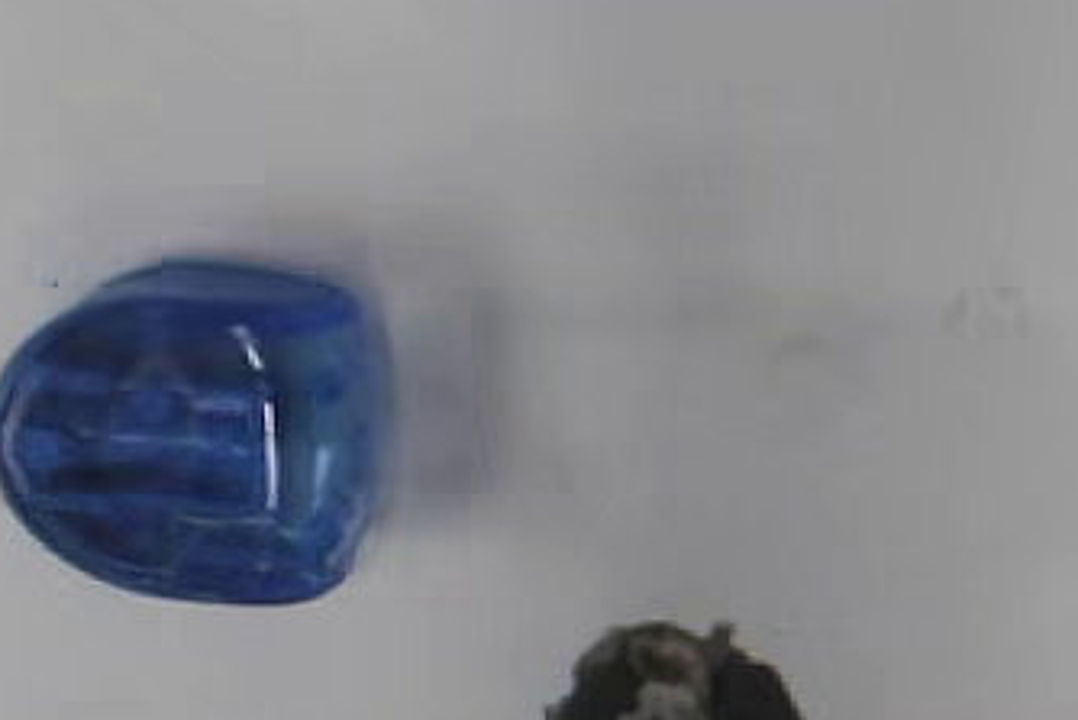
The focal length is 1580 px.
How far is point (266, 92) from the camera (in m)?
0.179
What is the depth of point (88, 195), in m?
0.183
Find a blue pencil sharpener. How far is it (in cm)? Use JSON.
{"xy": [188, 431], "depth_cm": 17.7}
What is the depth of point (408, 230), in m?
0.184
